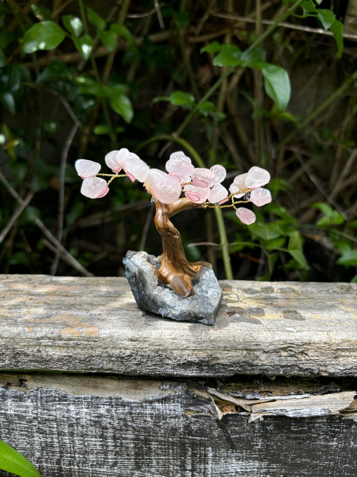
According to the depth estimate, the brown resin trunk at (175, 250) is 10 inches from the camera.
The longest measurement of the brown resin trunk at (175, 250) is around 2 inches.
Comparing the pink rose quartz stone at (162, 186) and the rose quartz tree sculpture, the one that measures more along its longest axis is the rose quartz tree sculpture.
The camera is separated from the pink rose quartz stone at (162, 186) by 9 inches.
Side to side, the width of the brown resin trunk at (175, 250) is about 1 inch.
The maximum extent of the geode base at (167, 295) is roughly 2 inches.
